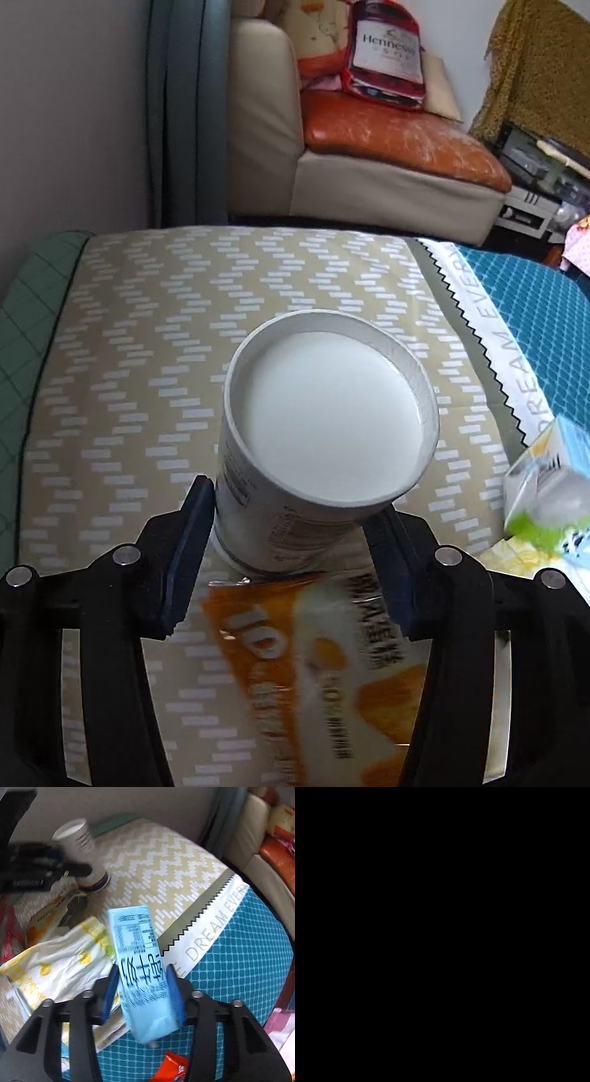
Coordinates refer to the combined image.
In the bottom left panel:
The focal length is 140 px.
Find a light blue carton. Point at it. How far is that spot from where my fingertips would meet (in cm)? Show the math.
Where the fingertips would meet: pixel (144, 971), depth: about 12.9 cm
Light blue carton: pixel (141, 959), depth: about 11.1 cm
Forward = object depth - fingertip depth = 11.1 - 12.9 = -1.8 cm
Right of the fingertips: about -0.3 cm
Down from the fingertips: about -1.5 cm
Total distance = sqrt(forward^2 + right^2 + down^2) = sqrt((-1.8)^2 + (-0.3)^2 + (-1.5)^2) = 2.4 cm
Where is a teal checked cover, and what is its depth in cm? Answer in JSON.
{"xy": [236, 975], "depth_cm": 16.3}
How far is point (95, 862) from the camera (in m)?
0.17
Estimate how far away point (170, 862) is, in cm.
23.0
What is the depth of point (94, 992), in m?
0.08
